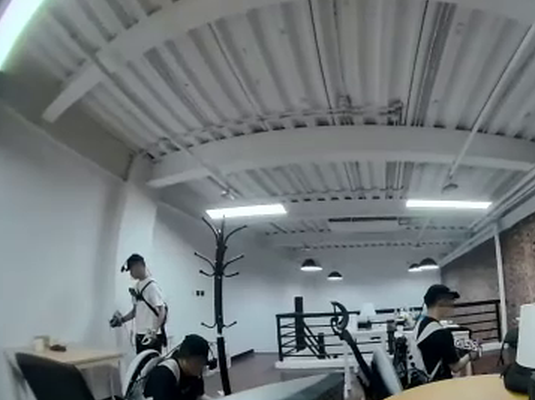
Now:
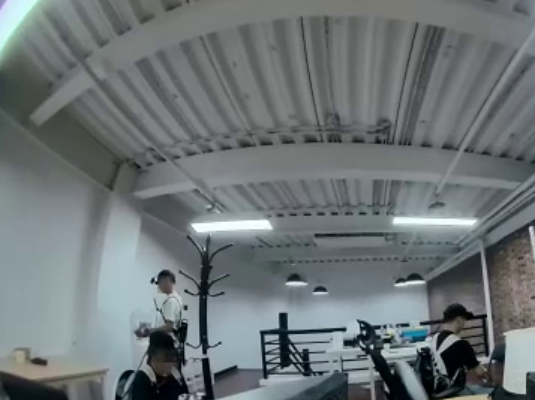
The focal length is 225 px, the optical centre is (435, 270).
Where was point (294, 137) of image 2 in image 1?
[306, 120]
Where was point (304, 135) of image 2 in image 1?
[316, 118]
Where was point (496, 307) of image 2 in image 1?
[510, 292]
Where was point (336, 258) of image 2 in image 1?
[350, 243]
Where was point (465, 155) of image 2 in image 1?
[479, 135]
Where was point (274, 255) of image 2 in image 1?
[289, 241]
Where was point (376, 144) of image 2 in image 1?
[389, 126]
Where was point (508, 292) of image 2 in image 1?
[522, 277]
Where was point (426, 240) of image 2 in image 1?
[440, 225]
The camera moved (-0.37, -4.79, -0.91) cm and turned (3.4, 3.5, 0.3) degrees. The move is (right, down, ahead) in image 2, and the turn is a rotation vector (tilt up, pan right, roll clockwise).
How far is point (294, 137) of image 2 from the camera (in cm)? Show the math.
Same point in image 1: (306, 120)
Lens distortion: too large to triangulate
Depth by eye: about 180.6 cm
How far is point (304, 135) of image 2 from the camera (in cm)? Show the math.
Same point in image 1: (316, 118)
Lens distortion: too large to triangulate
Depth by eye: about 182.6 cm
